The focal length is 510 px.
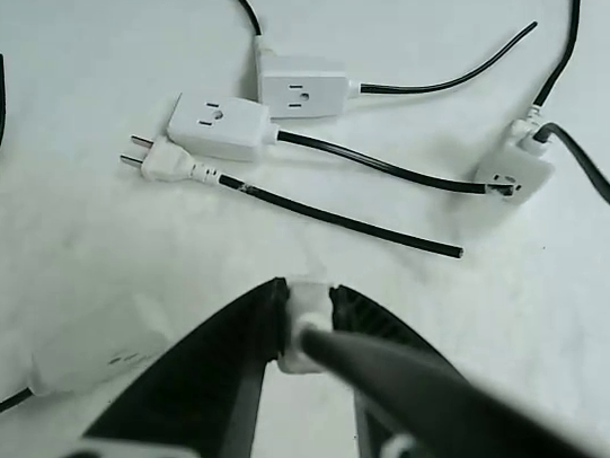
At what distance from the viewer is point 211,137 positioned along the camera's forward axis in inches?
10.34

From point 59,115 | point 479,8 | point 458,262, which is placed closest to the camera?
point 458,262

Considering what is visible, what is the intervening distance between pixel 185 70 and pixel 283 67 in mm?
73

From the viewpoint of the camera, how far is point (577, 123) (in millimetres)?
299

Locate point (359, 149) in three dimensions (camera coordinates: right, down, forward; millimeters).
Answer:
(31, -45, 287)

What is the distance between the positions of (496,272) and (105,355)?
18.9 cm

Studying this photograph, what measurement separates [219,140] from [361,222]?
0.277 feet

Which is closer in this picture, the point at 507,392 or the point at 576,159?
the point at 507,392

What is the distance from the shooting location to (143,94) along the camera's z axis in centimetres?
30.0

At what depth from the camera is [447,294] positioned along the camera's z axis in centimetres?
25.1

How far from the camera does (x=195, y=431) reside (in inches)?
3.32

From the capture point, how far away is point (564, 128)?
0.298 m

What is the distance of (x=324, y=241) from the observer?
0.857ft

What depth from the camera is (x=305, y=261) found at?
0.257 meters

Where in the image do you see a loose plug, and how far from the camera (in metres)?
(169, 161), 0.263 metres

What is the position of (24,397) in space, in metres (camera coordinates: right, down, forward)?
(-0.120, 0.072, 0.226)

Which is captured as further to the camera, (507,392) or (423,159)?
(423,159)

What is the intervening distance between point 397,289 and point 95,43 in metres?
0.235
